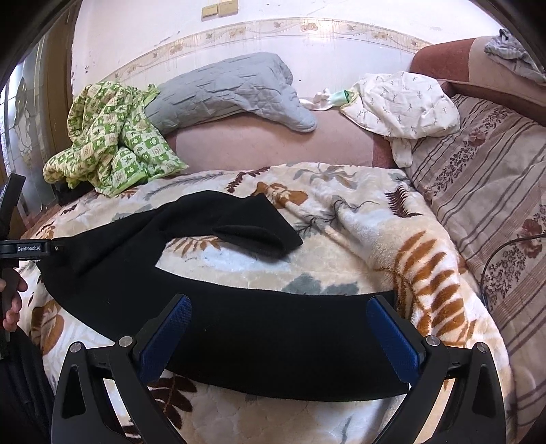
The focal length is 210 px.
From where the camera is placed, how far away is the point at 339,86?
26.34 inches

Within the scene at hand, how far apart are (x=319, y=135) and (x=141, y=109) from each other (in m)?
0.62

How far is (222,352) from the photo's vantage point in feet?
0.52

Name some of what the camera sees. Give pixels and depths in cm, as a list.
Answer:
- crumpled green checked quilt (112, 137): 44.4 cm
- puffy grey pillow (229, 93): 47.2 cm

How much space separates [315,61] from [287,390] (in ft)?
3.15

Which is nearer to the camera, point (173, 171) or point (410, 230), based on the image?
point (410, 230)

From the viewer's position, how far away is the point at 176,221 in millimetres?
332

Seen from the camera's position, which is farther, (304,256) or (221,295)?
(304,256)

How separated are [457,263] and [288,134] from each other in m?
0.53

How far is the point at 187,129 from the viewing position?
57.9 centimetres

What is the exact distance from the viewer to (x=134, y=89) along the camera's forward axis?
2.002 feet

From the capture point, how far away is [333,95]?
0.52 metres

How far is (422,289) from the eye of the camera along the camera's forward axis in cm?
15.1

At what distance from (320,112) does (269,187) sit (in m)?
0.33

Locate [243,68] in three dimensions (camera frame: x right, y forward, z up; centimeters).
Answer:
(-10.3, 48.0, 50.2)

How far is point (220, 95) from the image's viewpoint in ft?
1.56

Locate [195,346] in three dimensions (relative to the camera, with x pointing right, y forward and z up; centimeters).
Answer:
(-7.6, 16.3, -10.1)

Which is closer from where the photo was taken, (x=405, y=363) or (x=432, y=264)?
(x=405, y=363)
